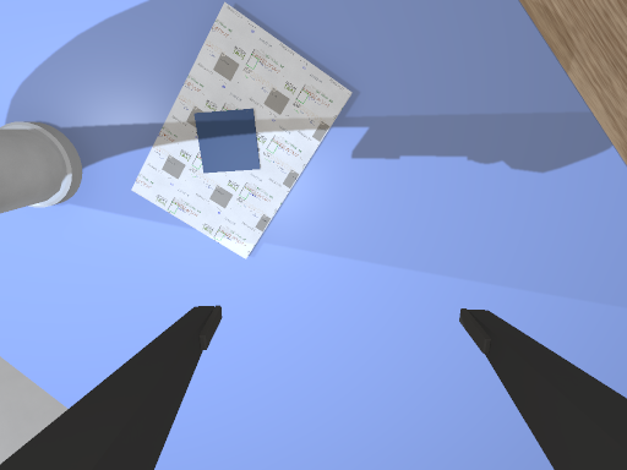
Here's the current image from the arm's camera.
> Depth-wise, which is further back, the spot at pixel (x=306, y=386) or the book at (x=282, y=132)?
the spot at pixel (x=306, y=386)
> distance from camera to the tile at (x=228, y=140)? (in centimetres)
approx. 36.7 centimetres
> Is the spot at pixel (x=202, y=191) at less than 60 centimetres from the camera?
yes
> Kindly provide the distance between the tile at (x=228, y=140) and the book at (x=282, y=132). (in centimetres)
approx. 5.6 centimetres
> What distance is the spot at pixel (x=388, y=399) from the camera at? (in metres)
approx. 0.472 metres
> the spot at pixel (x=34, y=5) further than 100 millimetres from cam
yes
